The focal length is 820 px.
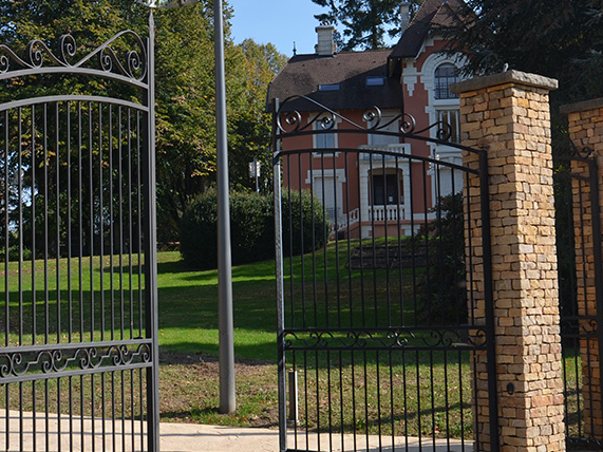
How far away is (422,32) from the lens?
39.9 m

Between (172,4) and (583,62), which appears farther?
(583,62)

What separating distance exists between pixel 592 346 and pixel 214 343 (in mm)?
7976

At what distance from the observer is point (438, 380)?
12.6 meters

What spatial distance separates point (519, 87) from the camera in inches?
313

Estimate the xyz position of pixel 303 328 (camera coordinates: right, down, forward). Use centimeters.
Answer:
(1, 105, 843)

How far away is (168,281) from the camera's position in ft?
85.3

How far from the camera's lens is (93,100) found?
19.5ft

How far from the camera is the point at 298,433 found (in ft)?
32.8

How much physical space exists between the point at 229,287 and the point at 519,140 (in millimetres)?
4310

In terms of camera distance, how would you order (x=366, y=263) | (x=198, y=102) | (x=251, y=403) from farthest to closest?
1. (x=198, y=102)
2. (x=366, y=263)
3. (x=251, y=403)

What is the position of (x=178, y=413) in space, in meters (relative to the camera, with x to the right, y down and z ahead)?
(-1.66, 2.53, 11.08)

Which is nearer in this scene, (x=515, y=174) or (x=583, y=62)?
(x=515, y=174)

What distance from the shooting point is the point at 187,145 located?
3309 centimetres

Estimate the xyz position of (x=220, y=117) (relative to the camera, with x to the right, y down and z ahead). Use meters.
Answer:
(-1.07, -1.42, 10.70)

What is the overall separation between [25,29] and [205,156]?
32.5 feet

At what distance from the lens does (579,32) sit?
66.0ft

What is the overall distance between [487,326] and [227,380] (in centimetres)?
416

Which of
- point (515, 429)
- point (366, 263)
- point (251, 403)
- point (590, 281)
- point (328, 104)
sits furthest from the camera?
point (328, 104)

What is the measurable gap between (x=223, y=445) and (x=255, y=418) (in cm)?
160

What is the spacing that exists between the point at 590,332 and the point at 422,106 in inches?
1254

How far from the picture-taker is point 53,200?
18.8 m

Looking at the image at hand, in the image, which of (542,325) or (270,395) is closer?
(542,325)
